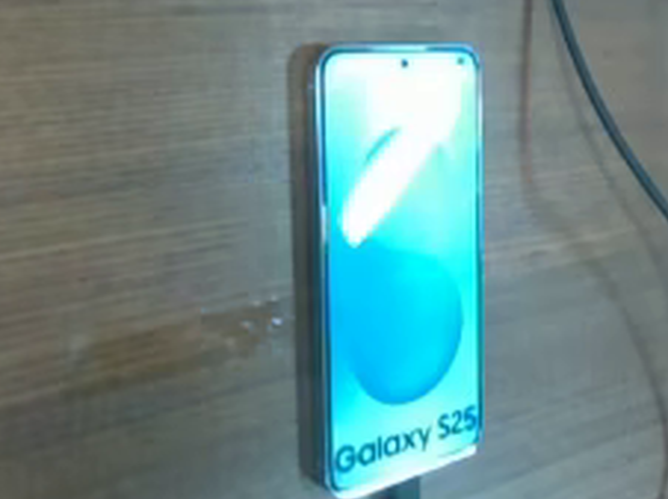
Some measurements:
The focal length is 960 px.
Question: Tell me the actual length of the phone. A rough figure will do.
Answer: It comes to about 15 centimeters.

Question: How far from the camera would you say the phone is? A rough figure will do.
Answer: The phone sits about 32 centimeters away.

